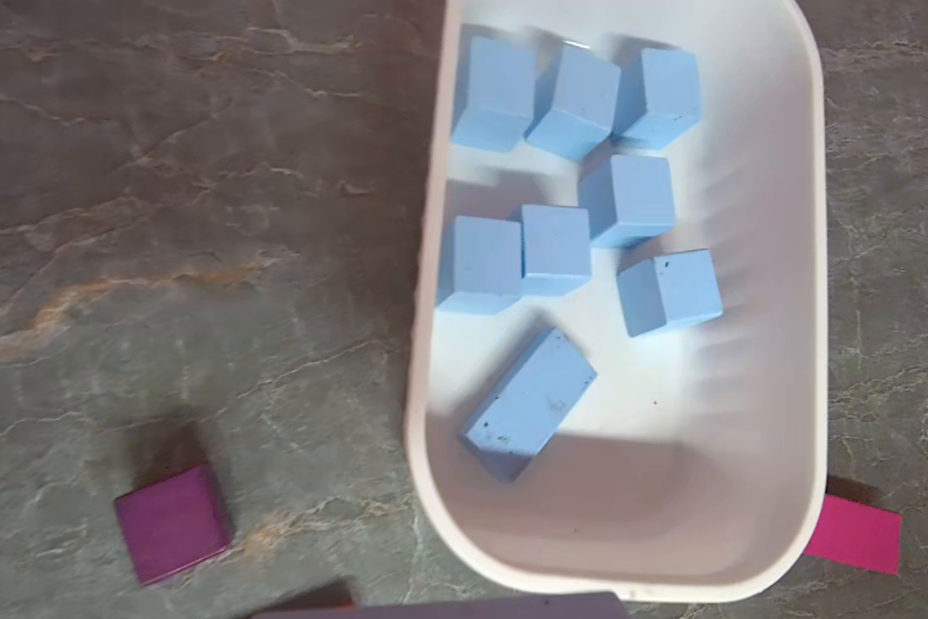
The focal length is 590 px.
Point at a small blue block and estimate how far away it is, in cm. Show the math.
Pixel: (578, 90)
Edges: (539, 90), (614, 115)
Size in pixels = √((614 - 539)² + (115 - 90)²) = 79 px
Physical size ≈ 3.4 cm
Distance from the camera = focal length · physical size / size in pixels = 590 · 3.4 / 79 = 25.4 cm
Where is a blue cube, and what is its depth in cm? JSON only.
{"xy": [496, 93], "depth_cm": 24.5}
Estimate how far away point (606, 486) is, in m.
0.270
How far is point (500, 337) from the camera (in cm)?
26.5
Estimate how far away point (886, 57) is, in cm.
35.2
